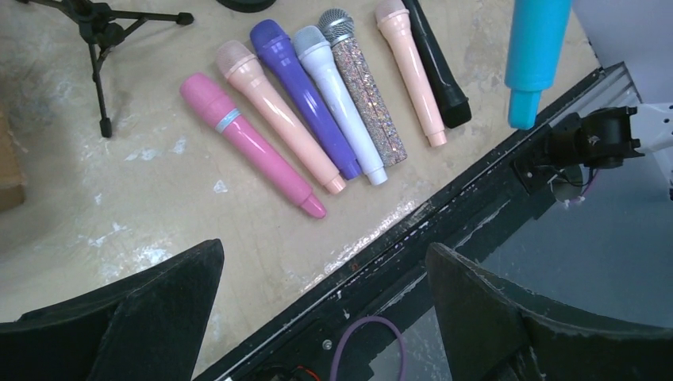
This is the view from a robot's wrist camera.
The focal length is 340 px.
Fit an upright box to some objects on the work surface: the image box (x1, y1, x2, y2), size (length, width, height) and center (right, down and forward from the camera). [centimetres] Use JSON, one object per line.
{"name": "pink microphone", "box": [179, 73, 326, 218], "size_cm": [22.7, 3.8, 4.5], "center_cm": [-10.0, -4.7, 43.5]}
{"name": "light pink microphone", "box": [217, 40, 346, 194], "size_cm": [22.8, 3.9, 4.9], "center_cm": [-6.8, -8.7, 44.7]}
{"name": "purple microphone", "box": [250, 20, 361, 179], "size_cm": [22.7, 4.0, 4.8], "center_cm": [-3.7, -11.5, 46.0]}
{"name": "glittery silver microphone", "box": [317, 8, 407, 167], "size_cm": [22.5, 4.1, 4.7], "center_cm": [3.2, -14.0, 48.7]}

